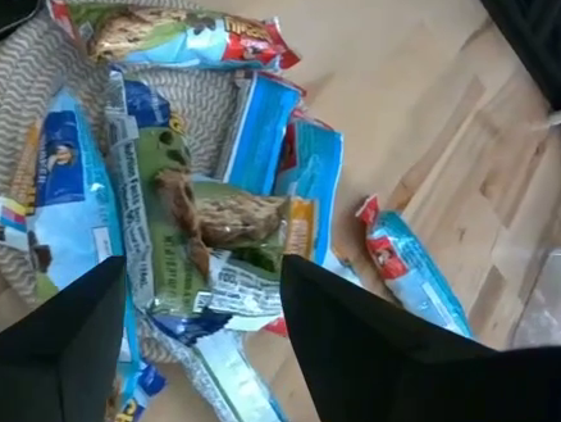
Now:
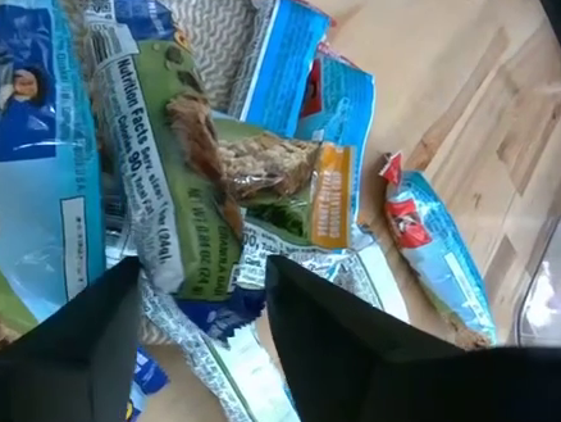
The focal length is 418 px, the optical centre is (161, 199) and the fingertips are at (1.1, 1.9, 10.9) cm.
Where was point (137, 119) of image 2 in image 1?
[133, 187]
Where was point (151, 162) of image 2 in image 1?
[140, 217]
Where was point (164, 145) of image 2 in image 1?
[150, 206]
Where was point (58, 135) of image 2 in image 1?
[85, 186]
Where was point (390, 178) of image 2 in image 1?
[365, 219]
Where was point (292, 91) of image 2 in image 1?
[268, 153]
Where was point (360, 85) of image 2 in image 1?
[329, 143]
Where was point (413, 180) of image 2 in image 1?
[387, 219]
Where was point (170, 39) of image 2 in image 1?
[166, 125]
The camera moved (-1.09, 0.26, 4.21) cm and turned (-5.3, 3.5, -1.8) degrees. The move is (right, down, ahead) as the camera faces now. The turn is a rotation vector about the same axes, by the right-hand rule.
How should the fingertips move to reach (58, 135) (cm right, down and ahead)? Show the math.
Match in image 1: (85, 186)
Lens distortion: small
Corrected for the turn = (85, 186) rotated by (5.3, -3.5, 1.8) degrees = (59, 144)
Shift in y = 144 - 135 = 9 px, too small to triangulate
Estimated depth ≈ 9.2 cm
Right of the camera = (x - centre x) · depth / focal length = (58 - 161) · 9.2 / 418 = -2.3 cm
Down from the camera = (y - centre y) · depth / focal length = (135 - 199) · 9.2 / 418 = -1.4 cm
Offset = (right, down, depth) - fingertips = (-2.3, -1.4, 9.2) - (1.1, 1.9, 10.9) = (-3.4, -3.3, -1.7) cm
Between the fingers? no
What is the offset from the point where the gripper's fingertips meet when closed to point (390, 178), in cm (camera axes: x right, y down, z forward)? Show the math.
Match in image 1: (365, 219)
Lens distortion: small
Corrected for the turn = (365, 219) rotated by (5.3, -3.5, 1.8) degrees = (334, 186)
Shift in x = 334 - 390 = -56 px
Pixels from centre = 334 - 161 = 173 px
Depth = (focal length · move right - pixels from centre · move ahead) / shift = (418 · (-1.09) - 173 · 4.21) / (-56) = (-455.62 - 728.33) / (-56) = -1183.95 / (-56) = 21.1 cm
Right of the camera ≈ 11.7 cm
Down from the camera ≈ -1.0 cm
Offset = (right, down, depth) - fingertips = (11.7, -1.0, 21.1) - (1.1, 1.9, 10.9) = (10.6, -2.9, 10.2) cm
Between the fingers? no
